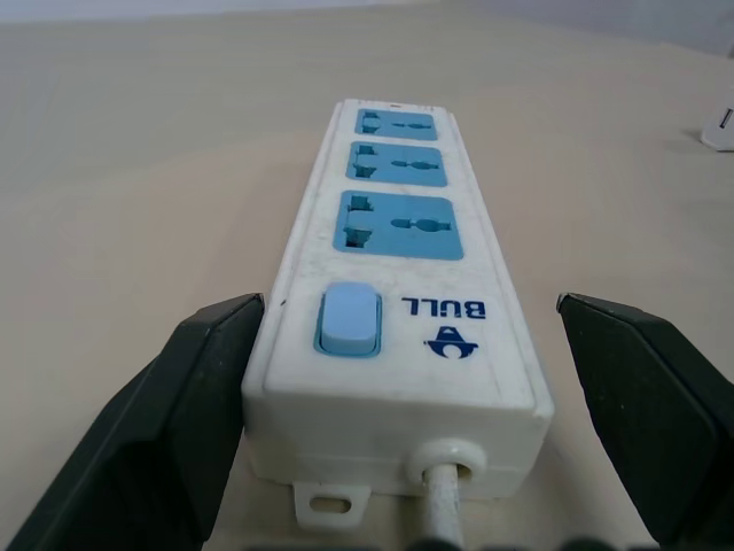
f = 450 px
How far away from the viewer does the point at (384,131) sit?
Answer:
~18.1 centimetres.
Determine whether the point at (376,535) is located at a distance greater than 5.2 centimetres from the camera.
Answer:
Yes.
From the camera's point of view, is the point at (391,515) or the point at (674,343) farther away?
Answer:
The point at (391,515).
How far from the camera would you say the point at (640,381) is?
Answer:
~7.4 centimetres.
